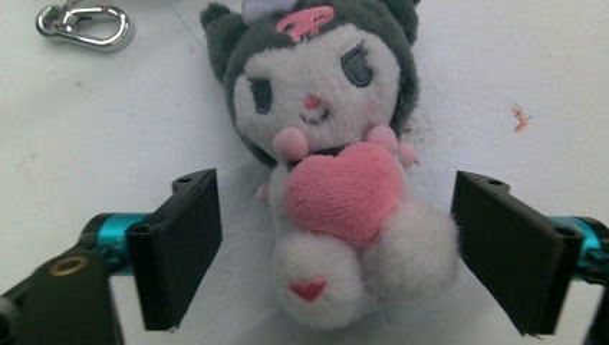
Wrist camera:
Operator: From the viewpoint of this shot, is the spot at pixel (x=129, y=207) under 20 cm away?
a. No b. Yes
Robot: b. Yes
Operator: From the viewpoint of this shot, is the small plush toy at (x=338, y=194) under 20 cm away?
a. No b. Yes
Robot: b. Yes
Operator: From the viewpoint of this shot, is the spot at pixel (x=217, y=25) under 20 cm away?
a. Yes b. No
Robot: a. Yes
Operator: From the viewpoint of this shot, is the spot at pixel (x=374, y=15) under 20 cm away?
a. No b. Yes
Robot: b. Yes
